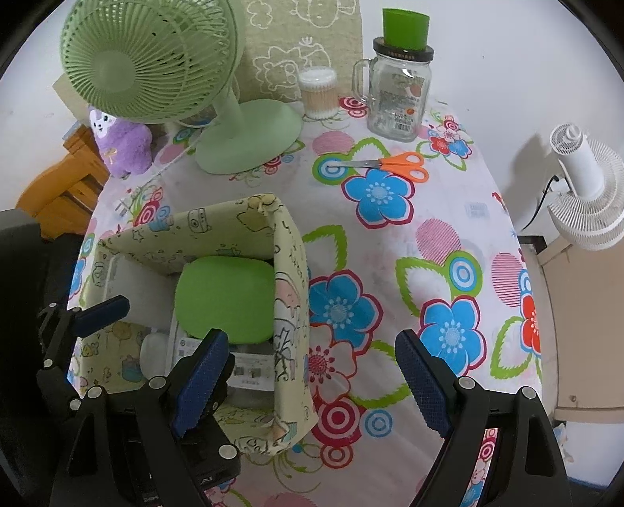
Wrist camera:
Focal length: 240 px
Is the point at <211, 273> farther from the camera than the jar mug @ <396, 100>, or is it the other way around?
the jar mug @ <396, 100>
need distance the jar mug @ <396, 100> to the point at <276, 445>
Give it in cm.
~34.4 cm
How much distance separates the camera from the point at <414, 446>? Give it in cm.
~15.4 cm
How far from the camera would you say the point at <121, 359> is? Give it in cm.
~17.0 cm
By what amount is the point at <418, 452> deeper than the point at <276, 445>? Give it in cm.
~5.6 cm
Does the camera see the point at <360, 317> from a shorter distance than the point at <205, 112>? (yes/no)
yes
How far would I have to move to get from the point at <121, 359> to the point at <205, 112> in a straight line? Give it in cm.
~43.7 cm
